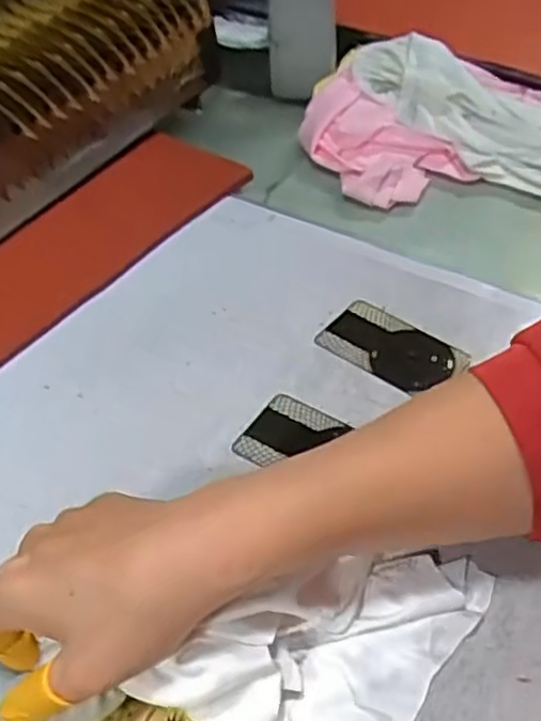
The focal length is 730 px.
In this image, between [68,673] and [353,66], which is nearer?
[68,673]

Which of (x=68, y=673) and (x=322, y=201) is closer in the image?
(x=68, y=673)

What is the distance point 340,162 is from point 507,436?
35.7 cm

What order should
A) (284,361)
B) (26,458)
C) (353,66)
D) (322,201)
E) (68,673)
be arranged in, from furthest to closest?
1. (353,66)
2. (322,201)
3. (284,361)
4. (26,458)
5. (68,673)

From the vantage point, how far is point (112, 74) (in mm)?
548

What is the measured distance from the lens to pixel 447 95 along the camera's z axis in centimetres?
59.4

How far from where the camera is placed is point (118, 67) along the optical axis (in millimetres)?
550

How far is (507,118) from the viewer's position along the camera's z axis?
1.936 feet

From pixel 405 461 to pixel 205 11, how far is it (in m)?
0.471

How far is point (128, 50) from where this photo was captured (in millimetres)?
553

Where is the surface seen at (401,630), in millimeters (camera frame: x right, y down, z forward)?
(58, 120, 308)

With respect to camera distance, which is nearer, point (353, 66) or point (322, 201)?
point (322, 201)

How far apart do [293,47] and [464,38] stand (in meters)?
0.443

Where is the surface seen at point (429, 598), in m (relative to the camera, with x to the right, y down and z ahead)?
(0.072, 0.108, 0.315)

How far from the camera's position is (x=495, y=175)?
0.561m

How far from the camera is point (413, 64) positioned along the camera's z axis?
24.70 inches

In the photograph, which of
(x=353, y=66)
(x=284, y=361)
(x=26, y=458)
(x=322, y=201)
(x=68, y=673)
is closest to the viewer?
(x=68, y=673)

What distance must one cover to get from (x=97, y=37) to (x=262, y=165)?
0.178 m

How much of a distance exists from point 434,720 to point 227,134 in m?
0.513

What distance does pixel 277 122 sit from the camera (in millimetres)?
655

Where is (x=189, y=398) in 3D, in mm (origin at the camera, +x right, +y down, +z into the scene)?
(-46, 23, 425)

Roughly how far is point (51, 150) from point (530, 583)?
1.366 ft

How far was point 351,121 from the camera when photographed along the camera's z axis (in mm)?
594
